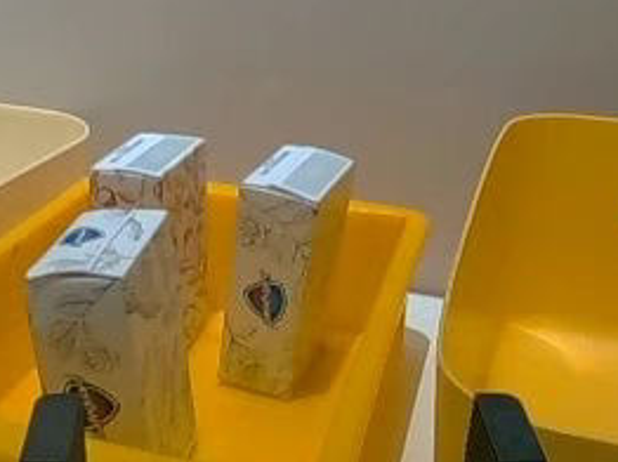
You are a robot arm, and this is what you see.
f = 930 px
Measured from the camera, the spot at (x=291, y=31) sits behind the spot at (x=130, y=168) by 11.6 centimeters.
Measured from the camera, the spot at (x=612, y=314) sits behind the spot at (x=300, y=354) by 6.9 centimeters.
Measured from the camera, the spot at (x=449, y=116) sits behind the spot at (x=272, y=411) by 9.8 centimeters.
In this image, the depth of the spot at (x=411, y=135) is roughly 51.6 centimeters.
